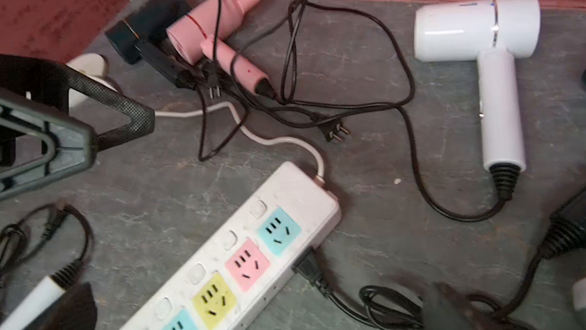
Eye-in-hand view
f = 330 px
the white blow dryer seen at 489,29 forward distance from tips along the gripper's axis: 30.5 centimetres
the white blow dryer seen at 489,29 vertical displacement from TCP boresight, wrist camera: up: 0.6 centimetres
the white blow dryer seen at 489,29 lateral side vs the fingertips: right
